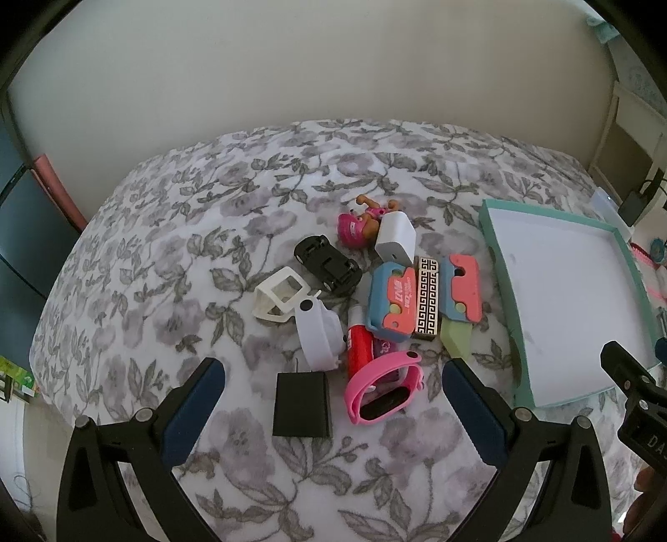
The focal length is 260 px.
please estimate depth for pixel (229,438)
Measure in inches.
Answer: Roughly 7 in from the viewpoint.
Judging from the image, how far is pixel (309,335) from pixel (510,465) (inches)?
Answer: About 6 in, straight-line.
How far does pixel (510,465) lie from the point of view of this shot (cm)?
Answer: That's 4 cm.
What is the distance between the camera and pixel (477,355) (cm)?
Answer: 19 cm from the camera.
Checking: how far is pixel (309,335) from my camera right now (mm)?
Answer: 172 mm or so.
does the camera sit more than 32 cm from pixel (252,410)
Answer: No.
